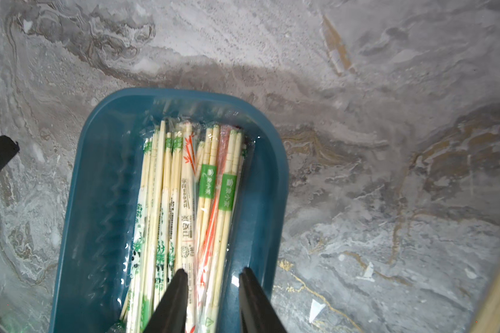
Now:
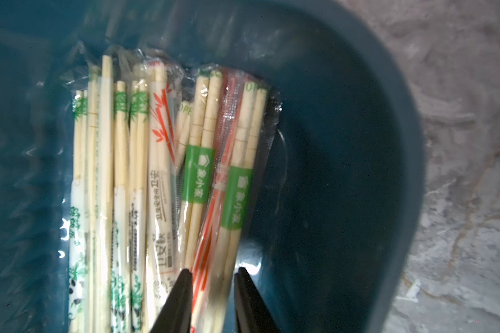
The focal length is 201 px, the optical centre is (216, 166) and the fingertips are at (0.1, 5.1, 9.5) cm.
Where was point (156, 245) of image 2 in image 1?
[183, 223]
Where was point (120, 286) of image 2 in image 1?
[162, 249]
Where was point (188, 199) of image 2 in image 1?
[202, 196]
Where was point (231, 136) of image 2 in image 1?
[224, 158]
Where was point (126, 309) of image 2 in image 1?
[165, 263]
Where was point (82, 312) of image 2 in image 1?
[138, 273]
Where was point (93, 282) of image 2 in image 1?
[146, 248]
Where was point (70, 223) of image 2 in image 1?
[136, 213]
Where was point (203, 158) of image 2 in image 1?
[210, 171]
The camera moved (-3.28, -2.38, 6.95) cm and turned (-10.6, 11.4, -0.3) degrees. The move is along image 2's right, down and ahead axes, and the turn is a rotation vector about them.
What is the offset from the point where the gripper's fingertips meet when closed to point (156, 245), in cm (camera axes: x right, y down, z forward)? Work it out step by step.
Same point in image 1: (183, 223)
Lens distortion: small
With the camera's turn undone = (183, 223) rotated by (10.6, -11.4, 0.3) degrees = (142, 186)
Parallax in y = 186 - 245 = -59 px
Pixels from centre = 186 - 166 = 20 px
Depth = (focal length × move down - pixels from centre × move ahead) / parallax = (201 × (-2.38) - 20 × 6.95) / (-59) = (-478.38 - 139) / (-59) = -617.38 / (-59) = 10.5 cm
Right of the camera ≈ -3.1 cm
Down from the camera ≈ 3.9 cm
From the fingertips = (right, down, depth) - fingertips = (-3.1, 3.9, 10.5) - (0.1, 5.1, 9.5) = (-3.2, -1.2, 1.0) cm
Between the fingers? maybe
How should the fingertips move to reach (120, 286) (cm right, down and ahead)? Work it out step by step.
Same point in image 1: (162, 249)
Lens distortion: small
With the camera's turn undone = (162, 249) rotated by (10.6, -11.4, 0.3) degrees = (120, 212)
Parallax in y = 212 - 286 = -74 px
Pixels from centre = 212 - 166 = 46 px
Depth = (focal length × move down - pixels from centre × move ahead) / parallax = (201 × (-2.38) - 46 × 6.95) / (-74) = (-478.38 - 319.7) / (-74) = -798.08 / (-74) = 10.8 cm
Right of the camera ≈ -5.1 cm
Down from the camera ≈ 6.0 cm
From the fingertips = (right, down, depth) - fingertips = (-5.1, 6.0, 10.8) - (0.1, 5.1, 9.5) = (-5.2, 0.9, 1.3) cm
Between the fingers? no
